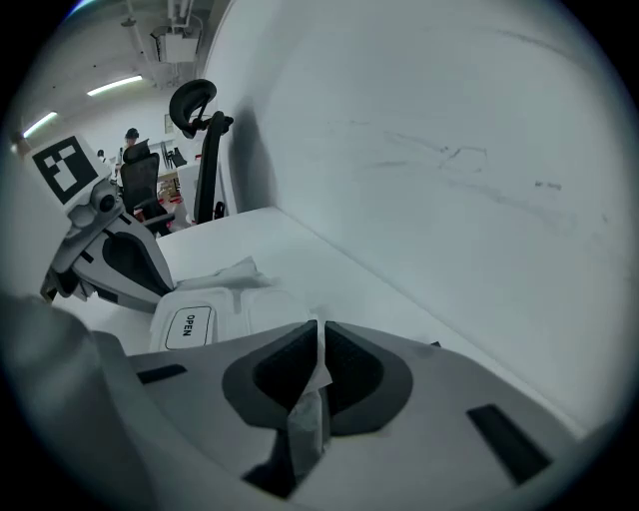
Which one is more distant from the lens: pixel (x=359, y=183) or pixel (x=306, y=238)?
Pixel (x=306, y=238) is the farther one.

Tell me the distance between pixel (x=263, y=157) and pixel (x=376, y=298). No need to be exact.
It comes to 17 inches.

distance from camera to pixel (x=424, y=298)? No need to be exact.
The depth is 6 inches.

Find the depth of pixel (x=376, y=298). No need to be exact.
Maybe 7 inches.

distance camera pixel (x=424, y=277)
No need to be exact.
It's roughly 6 inches from the lens.

Range to pixel (x=390, y=272)? No need to be exact.
I'd say 8 inches.

how far is pixel (x=390, y=272) from pixel (x=424, y=298) in real life
No need to be exact.
It comes to 2 inches.

